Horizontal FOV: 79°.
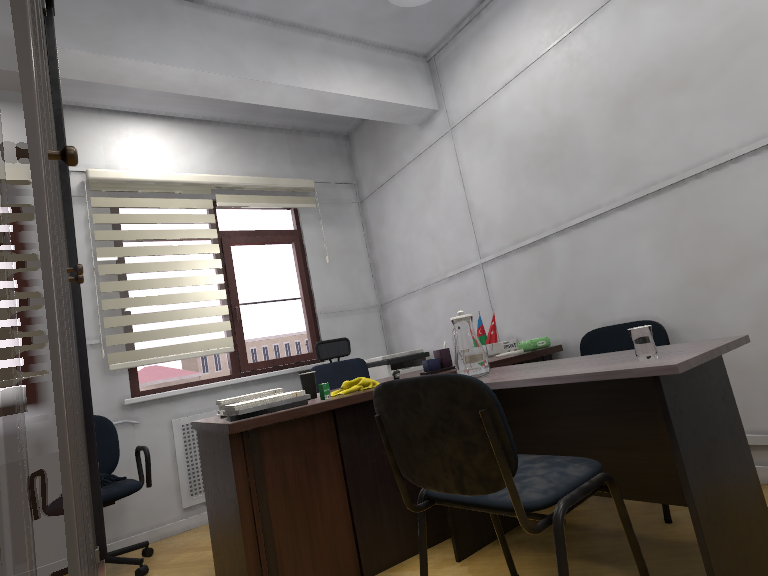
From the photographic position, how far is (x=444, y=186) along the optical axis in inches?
143.12

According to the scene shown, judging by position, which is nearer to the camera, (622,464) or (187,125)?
(622,464)

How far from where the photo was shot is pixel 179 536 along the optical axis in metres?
3.087

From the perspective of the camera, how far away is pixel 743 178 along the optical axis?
6.908ft

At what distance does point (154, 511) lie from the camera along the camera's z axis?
3115 millimetres

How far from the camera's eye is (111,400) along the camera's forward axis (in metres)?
3.131

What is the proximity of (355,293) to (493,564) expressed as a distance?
2.755 metres

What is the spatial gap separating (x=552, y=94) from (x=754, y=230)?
134.7cm

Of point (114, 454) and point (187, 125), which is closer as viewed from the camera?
point (114, 454)

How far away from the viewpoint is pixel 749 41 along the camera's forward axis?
2.054 metres

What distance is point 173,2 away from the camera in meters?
2.666

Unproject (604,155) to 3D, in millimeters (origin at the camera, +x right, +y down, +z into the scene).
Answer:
(1235, -742, 2607)

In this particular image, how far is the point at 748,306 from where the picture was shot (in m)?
2.124

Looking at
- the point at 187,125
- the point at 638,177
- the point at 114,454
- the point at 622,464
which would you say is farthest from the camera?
the point at 187,125

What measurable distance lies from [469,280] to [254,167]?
2.115m

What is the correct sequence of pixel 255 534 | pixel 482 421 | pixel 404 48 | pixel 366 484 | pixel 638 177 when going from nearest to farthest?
pixel 482 421 < pixel 255 534 < pixel 366 484 < pixel 638 177 < pixel 404 48

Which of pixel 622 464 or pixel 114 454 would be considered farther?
pixel 114 454

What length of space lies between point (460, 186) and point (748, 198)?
1799 millimetres

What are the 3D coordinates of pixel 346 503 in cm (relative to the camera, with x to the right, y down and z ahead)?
(-16.2, 92.9, 200.7)

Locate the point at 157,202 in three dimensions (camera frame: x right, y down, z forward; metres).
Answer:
(-1.709, -0.645, 3.513)

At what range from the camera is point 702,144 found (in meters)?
2.224

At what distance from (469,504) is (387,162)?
3.376 m

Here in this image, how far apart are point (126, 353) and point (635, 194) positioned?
3314 millimetres
